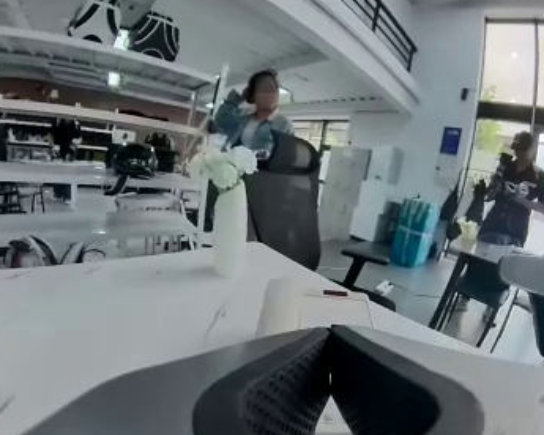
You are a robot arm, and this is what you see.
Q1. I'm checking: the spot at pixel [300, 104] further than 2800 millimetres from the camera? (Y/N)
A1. Y

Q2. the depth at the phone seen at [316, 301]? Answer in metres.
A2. roughly 0.34 metres

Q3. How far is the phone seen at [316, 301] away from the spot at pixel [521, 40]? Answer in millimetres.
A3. roughly 5197 millimetres

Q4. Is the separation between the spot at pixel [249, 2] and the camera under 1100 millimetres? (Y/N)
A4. N

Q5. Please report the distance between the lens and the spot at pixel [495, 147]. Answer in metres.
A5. roughly 2.53 metres

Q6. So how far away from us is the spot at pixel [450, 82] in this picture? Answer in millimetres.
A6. roughly 2835 millimetres

